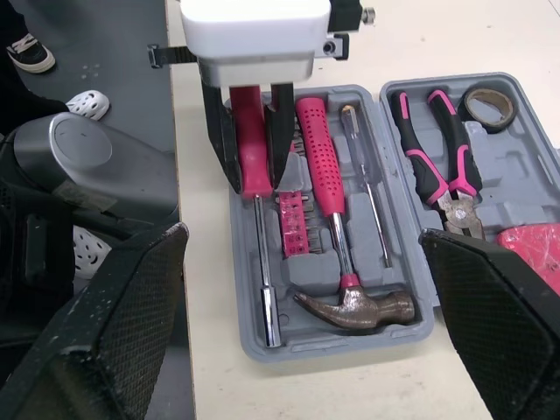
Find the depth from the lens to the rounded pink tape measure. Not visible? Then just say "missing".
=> ~0.227 m
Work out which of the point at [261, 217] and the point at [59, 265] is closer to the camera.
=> The point at [261, 217]
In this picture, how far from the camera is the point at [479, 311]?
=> ~0.074 m
